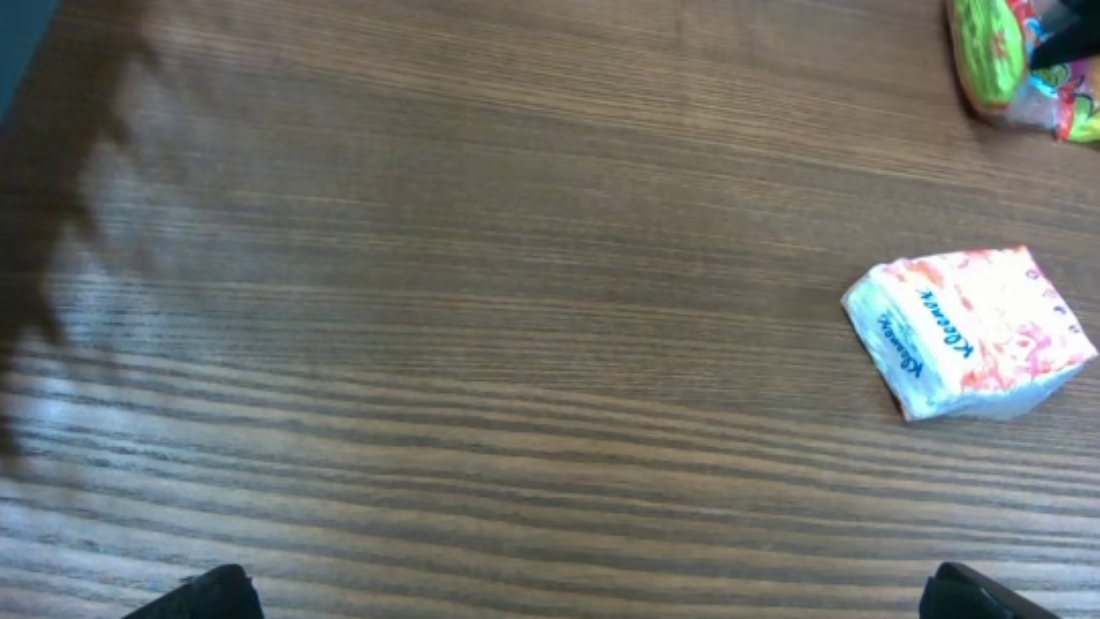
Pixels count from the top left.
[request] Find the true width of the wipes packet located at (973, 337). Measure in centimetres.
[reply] To fit around the wipes packet located at (973, 337), the fingers should spread 7.1 cm.
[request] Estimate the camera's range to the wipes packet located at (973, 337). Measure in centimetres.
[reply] The range from the camera to the wipes packet located at (973, 337) is 22.4 cm.
